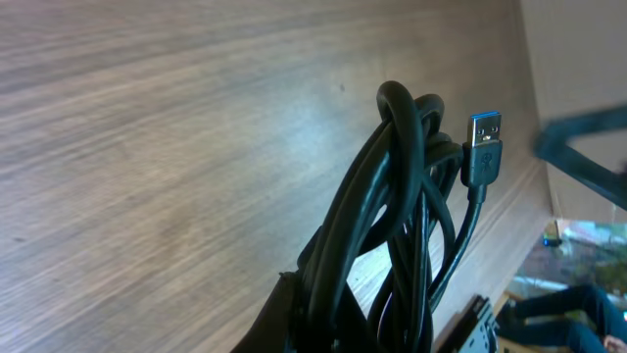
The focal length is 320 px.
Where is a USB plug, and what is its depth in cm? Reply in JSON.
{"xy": [482, 146], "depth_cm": 12.7}
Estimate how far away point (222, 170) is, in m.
0.28
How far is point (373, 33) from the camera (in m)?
0.40
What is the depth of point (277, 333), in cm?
6.1
